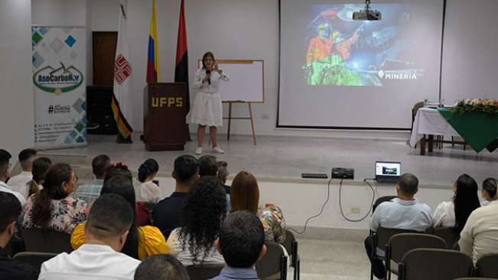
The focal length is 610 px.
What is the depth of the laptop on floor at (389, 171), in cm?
701.2
